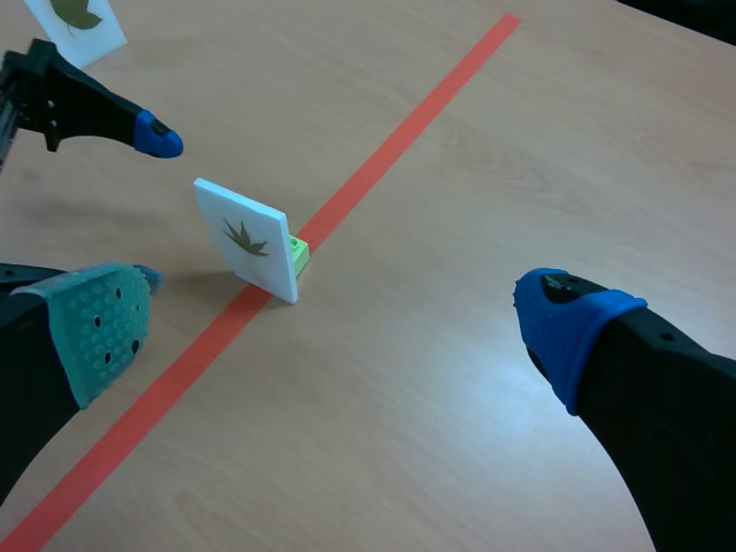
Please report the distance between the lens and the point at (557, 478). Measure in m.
0.265 m

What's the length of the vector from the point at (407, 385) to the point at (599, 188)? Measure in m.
0.233 m

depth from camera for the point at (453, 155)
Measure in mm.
384 mm

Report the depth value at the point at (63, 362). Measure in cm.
8.3 cm

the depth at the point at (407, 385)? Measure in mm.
291 mm

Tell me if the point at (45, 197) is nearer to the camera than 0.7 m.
Yes

